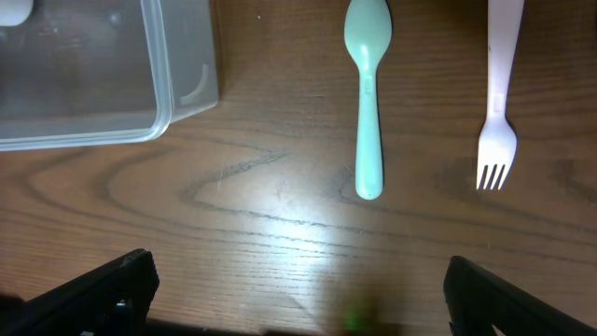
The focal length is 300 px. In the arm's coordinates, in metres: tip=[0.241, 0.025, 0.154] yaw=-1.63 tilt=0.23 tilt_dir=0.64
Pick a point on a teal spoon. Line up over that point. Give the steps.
Teal spoon: at (367, 26)
Where the gripper would land: (327, 159)
Gap right in the image ~ 0.026 m
Gap up in the image ~ 0.101 m
Image right, in the arm's axes = (cos(yaw), sin(yaw)) = (cos(-1.63), sin(-1.63)) = (-0.059, -0.998)
Image up, in the arm's axes = (-sin(yaw), cos(yaw)) = (0.998, -0.059)
Move = gap right * image right + gap up * image up = 0.026 * (-0.059, -0.998) + 0.101 * (0.998, -0.059) = (0.099, -0.032) m
Goal = tip + move = (0.241, 0.025) + (0.099, -0.032) = (0.340, -0.007) m
Distance to move = sqrt(0.099**2 + (-0.032)**2) = 0.104 m
Lined up before the move (within 0.02 m)? 0.104 >= 0.02, so no
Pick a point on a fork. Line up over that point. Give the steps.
Fork: at (498, 136)
Where the gripper would land: (327, 159)
Gap right in the image ~ 0.125 m
Gap up in the image ~ 0.025 m
Image right, in the arm's axes = (cos(yaw), sin(yaw)) = (cos(-1.63), sin(-1.63)) = (-0.059, -0.998)
Image up, in the arm's axes = (-sin(yaw), cos(yaw)) = (0.998, -0.059)
Move = gap right * image right + gap up * image up = 0.125 * (-0.059, -0.998) + 0.025 * (0.998, -0.059) = (0.018, -0.126) m
Goal = tip + move = (0.241, 0.025) + (0.018, -0.126) = (0.259, -0.101) m
Distance to move = sqrt(0.018**2 + (-0.126)**2) = 0.127 m
Lined up before the move (within 0.02 m)? 0.127 >= 0.02, so no
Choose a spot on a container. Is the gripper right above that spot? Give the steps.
Container: at (108, 75)
Where the gripper would land: (327, 159)
Gap right in the image ~ -0.196 m
Gap up in the image ~ 0.069 m
Image right, in the arm's axes = (cos(yaw), sin(yaw)) = (cos(-1.63), sin(-1.63)) = (-0.059, -0.998)
Image up, in the arm's axes = (-sin(yaw), cos(yaw)) = (0.998, -0.059)
Move = gap right * image right + gap up * image up = -0.196 * (-0.059, -0.998) + 0.069 * (0.998, -0.059) = (0.080, 0.192) m
Goal = tip + move = (0.241, 0.025) + (0.080, 0.192) = (0.321, 0.217) m
Distance to move = sqrt(0.080**2 + 0.192**2) = 0.208 m
Lined up (within 0.02 m)? 0.208 >= 0.02, so no
